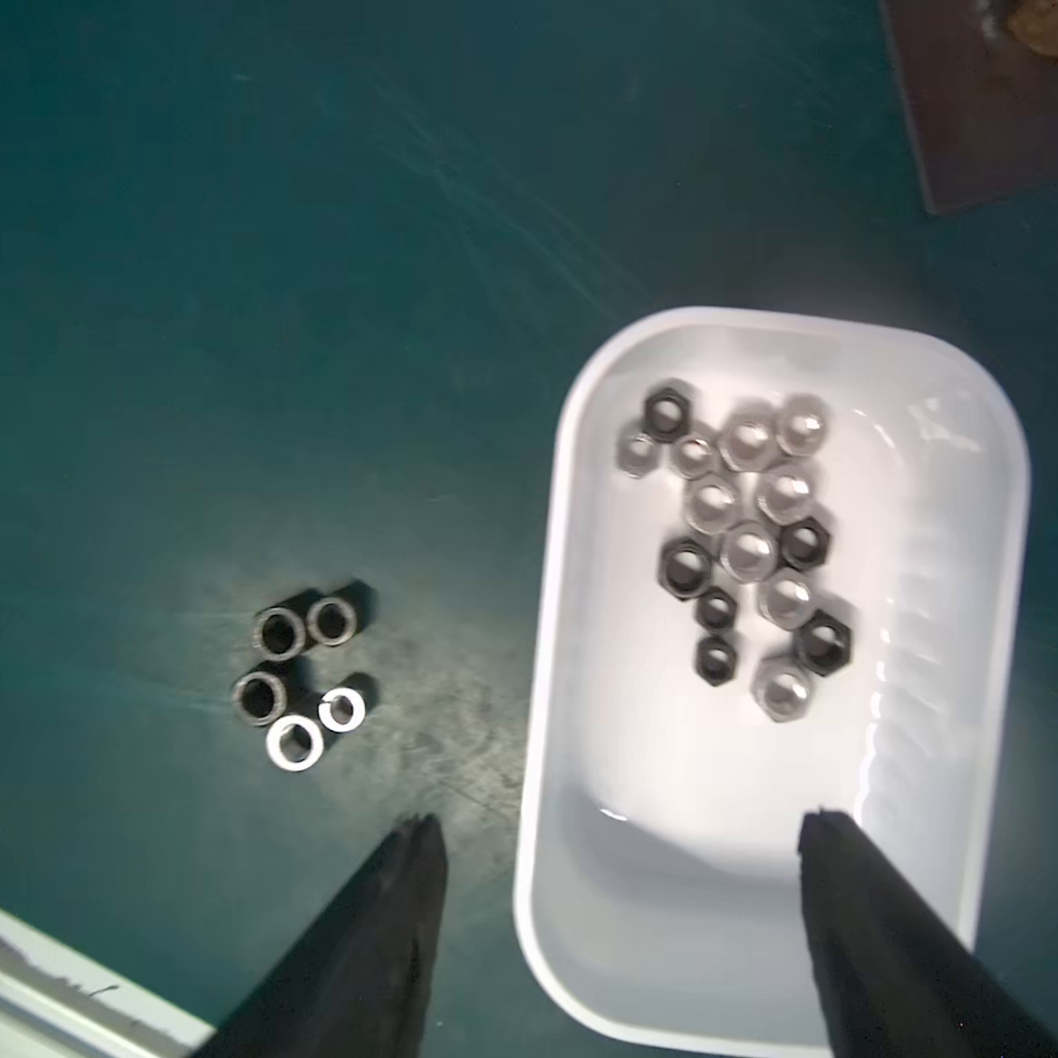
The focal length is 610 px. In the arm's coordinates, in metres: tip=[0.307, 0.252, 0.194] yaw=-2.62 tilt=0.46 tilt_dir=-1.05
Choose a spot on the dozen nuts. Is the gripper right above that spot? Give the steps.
Dozen nuts: pixel (751, 550)
Where the gripper would land: (608, 648)
Offset right in the picture ≈ 0.063 m
Offset up in the picture ≈ 0.042 m
Picture right, in the arm's axes = (cos(yaw), sin(yaw)) = (cos(-2.62), sin(-2.62)) = (-0.867, -0.498)
Picture up, in the arm's axes = (-sin(yaw), cos(yaw)) = (0.498, -0.867)
Move = offset right × picture right + offset up × picture up = 0.063 × (-0.867, -0.498) + 0.042 × (0.498, -0.867) = (-0.034, -0.068) m
Goal = tip + move = (0.307, 0.252) + (-0.034, -0.068) = (0.273, 0.184) m
Distance to move = √((-0.034)² + (-0.068)²) = 0.076 m
Lined up (within 0.02 m)? 0.076 ≥ 0.02, so no
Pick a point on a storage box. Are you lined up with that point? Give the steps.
Storage box: pixel (678, 903)
Where the gripper would land: (608, 648)
Offset right in the picture ≈ 0.032 m
Offset up in the picture ≈ -0.106 m
Picture right, in the arm's axes = (cos(yaw), sin(yaw)) = (cos(-2.62), sin(-2.62)) = (-0.867, -0.498)
Picture up, in the arm's axes = (-sin(yaw), cos(yaw)) = (0.498, -0.867)
Move = offset right × picture right + offset up × picture up = 0.032 × (-0.867, -0.498) + (-0.106) × (0.498, -0.867) = (-0.081, 0.076) m
Goal = tip + move = (0.307, 0.252) + (-0.081, 0.076) = (0.226, 0.328) m
Distance to move = √((-0.081)² + 0.076²) = 0.111 m
Lined up (within 0.02 m)? 0.111 ≥ 0.02, so no
